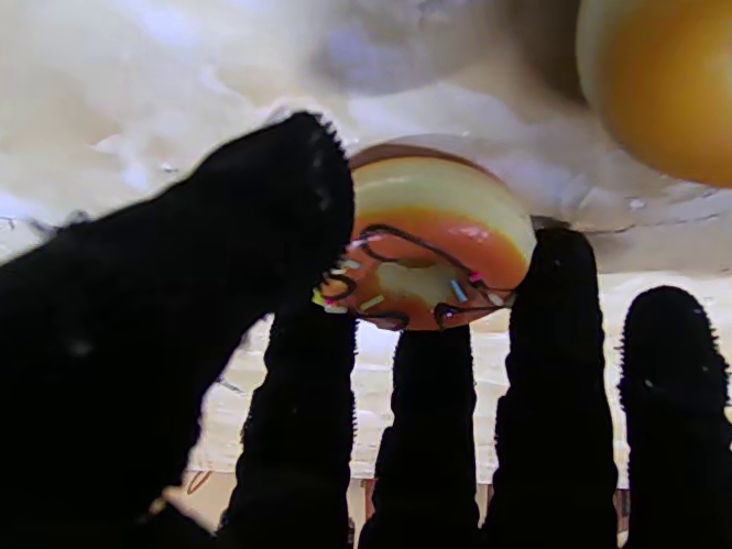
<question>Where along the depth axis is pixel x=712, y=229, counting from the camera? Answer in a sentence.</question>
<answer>It's 125 millimeters away.</answer>
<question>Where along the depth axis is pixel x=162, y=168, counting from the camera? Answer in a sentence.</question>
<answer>It's 133 millimeters away.</answer>
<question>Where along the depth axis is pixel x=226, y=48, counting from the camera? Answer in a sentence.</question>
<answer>It's 101 millimeters away.</answer>
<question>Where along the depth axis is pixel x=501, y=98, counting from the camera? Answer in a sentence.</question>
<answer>It's 102 millimeters away.</answer>
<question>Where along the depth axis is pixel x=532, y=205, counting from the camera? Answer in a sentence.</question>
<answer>It's 126 millimeters away.</answer>
